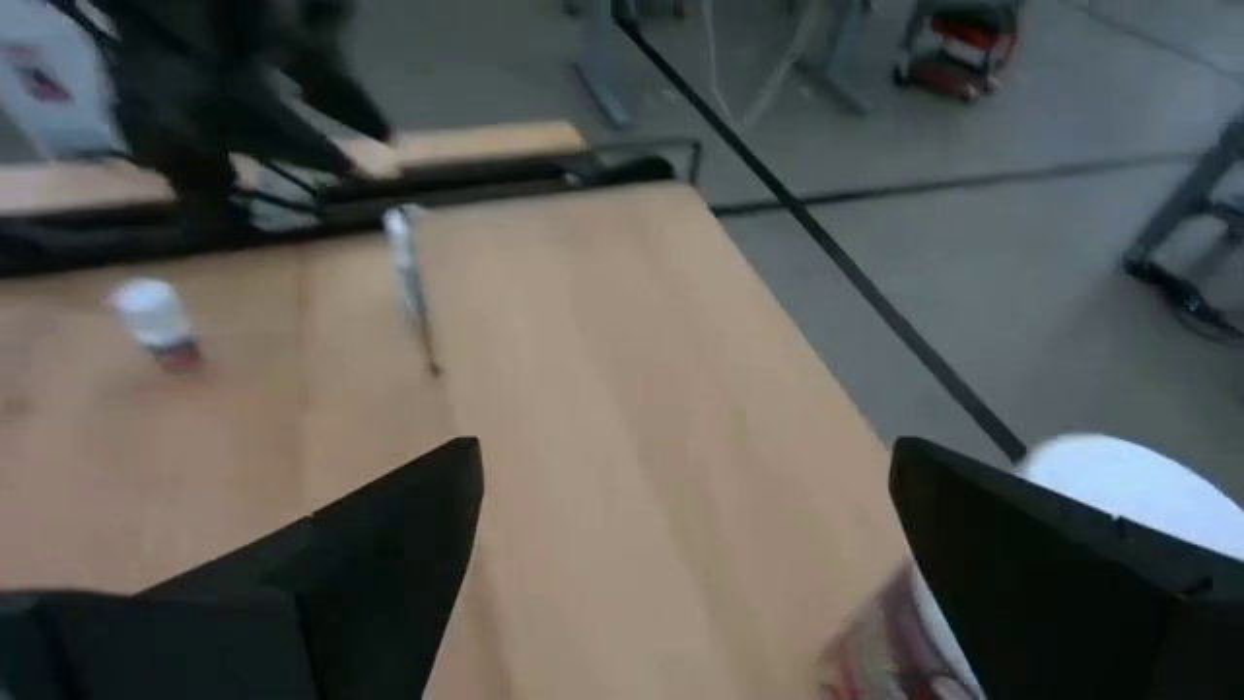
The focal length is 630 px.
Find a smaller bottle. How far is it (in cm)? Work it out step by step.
Position in the image: (144, 300)
Opposite edges: (132, 280), (189, 370)
Span in pixels = √((189 - 132)² + (370 - 280)²) = 107 px
Actual span ≈ 7.4 cm
Depth = focal length × actual span / span in pixels = 630 × 7.4 / 107 = 43.6 cm
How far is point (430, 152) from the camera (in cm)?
69.0
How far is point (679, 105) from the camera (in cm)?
270.8
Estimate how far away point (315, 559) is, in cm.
6.3
